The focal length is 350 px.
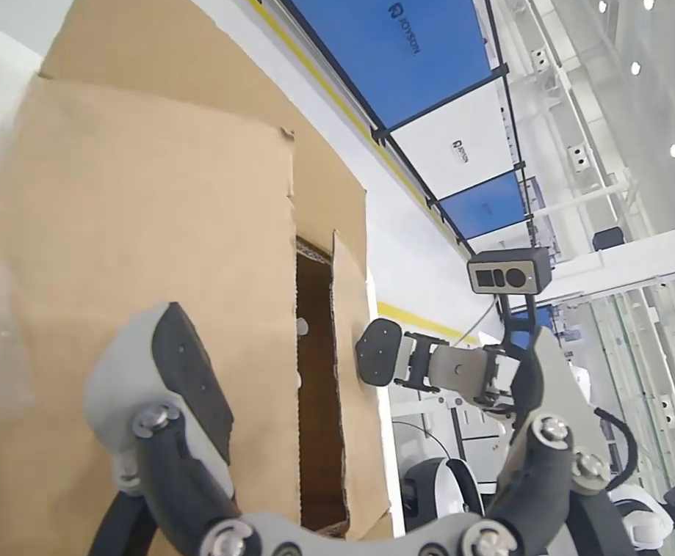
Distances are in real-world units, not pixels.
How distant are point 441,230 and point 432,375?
4575 mm

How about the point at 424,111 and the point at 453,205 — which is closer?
the point at 424,111

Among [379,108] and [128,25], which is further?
[379,108]

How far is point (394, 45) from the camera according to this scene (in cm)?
247.2

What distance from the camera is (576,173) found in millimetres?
7499

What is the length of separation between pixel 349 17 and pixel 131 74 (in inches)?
100.83

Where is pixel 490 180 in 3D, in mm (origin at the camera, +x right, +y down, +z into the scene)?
(1763, -1134, 4056)

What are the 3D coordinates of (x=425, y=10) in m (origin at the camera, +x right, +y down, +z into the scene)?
(0.545, -1.675, 2.257)

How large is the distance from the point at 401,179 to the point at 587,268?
15.902 ft

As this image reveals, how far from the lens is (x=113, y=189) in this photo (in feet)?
0.600

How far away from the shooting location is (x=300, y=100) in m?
2.201

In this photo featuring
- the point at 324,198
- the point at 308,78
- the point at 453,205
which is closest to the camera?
the point at 324,198

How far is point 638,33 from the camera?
24.047 ft

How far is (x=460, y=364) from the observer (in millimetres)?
283

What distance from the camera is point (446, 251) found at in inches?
184.07

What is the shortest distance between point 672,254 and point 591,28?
18.931 feet

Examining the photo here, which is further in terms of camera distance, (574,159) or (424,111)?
(574,159)

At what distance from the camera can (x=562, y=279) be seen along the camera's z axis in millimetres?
6372

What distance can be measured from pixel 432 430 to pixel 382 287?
108.2cm

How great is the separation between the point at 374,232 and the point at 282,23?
143.6cm

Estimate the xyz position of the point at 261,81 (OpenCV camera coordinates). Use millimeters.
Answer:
(-63, -161, 304)

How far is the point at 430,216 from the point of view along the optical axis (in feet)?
14.204

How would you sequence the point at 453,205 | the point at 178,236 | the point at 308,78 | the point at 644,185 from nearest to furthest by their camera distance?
the point at 178,236 → the point at 308,78 → the point at 453,205 → the point at 644,185
